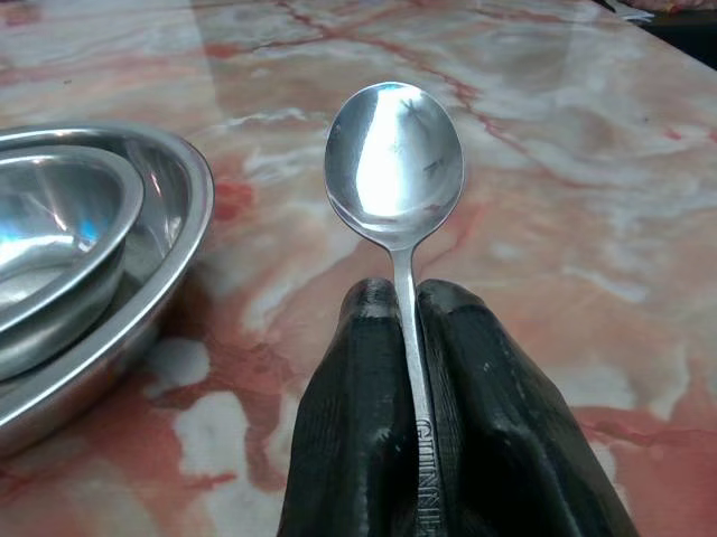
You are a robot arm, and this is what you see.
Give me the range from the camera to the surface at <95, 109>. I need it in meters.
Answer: Approximately 0.337m
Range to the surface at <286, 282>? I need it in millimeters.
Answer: Approximately 183mm
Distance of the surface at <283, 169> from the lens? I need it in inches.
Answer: Approximately 9.9in
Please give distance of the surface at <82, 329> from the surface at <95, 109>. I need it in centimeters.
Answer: Approximately 27.0cm
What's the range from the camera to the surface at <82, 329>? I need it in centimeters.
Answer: Approximately 13.3cm
